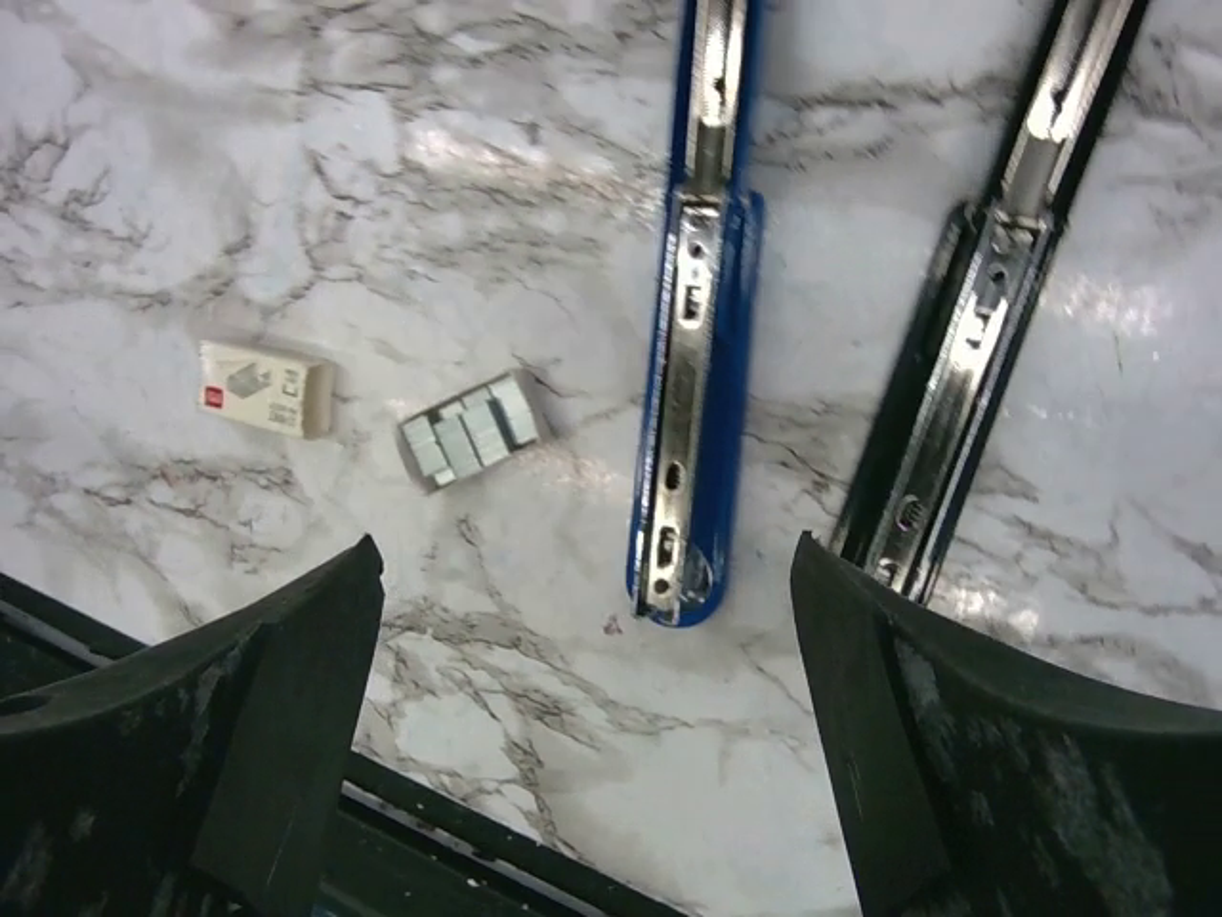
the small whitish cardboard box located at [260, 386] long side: 5.5 centimeters
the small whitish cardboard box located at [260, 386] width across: 3.3 centimeters
